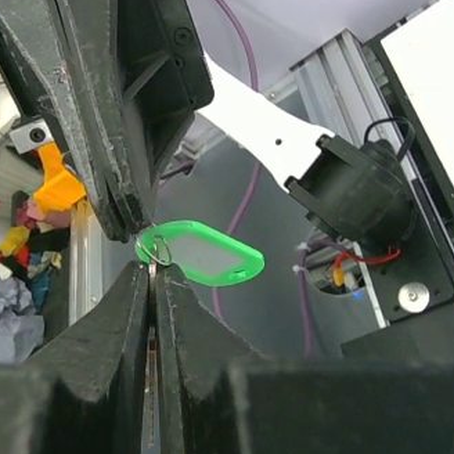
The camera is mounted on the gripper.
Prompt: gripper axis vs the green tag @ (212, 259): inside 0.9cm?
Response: No.

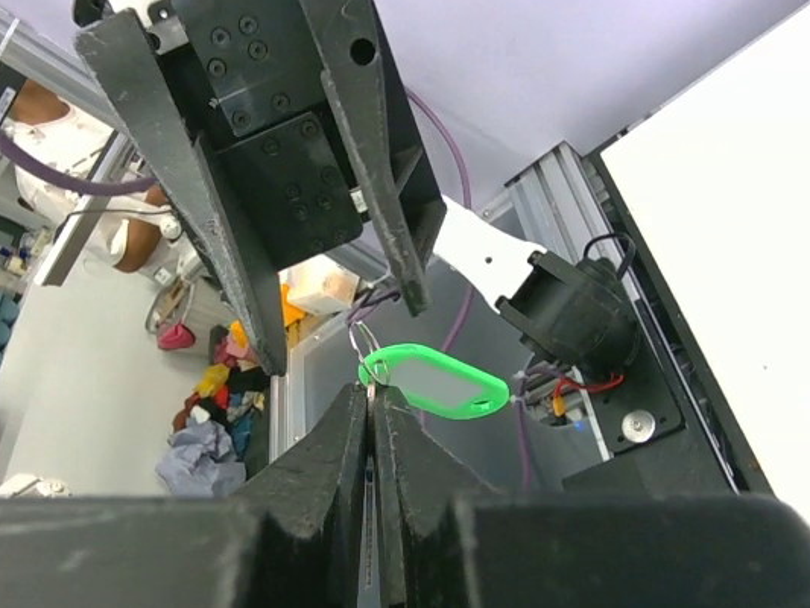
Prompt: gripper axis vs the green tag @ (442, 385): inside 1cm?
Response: No.

